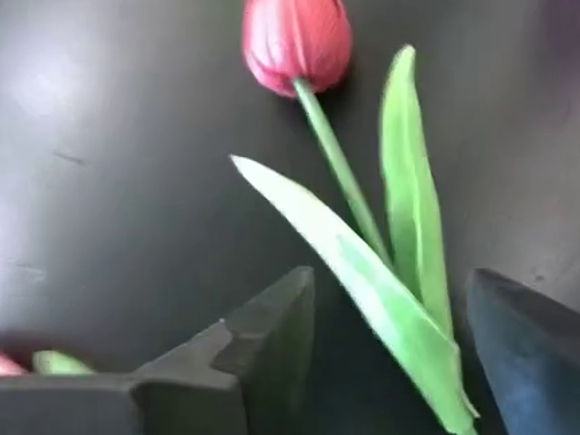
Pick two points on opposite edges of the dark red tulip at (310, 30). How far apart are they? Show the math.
Real size ≈ 3.4 cm
Endpoints: (242, 30), (351, 30)
Apparent size = 351 − 242 = 109 px
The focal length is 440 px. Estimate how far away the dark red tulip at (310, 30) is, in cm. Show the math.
Distance from the camera = focal length × real size / apparent size = 440 × 3.4 / 109 = 13.7 cm
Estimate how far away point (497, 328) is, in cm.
8.9
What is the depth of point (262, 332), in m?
0.070
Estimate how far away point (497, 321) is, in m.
0.089
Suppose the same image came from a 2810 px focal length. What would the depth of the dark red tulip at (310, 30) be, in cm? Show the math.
Distance from the camera = focal length × real size / apparent size = 2810 × 3.4 / 109 = 87.7 cm
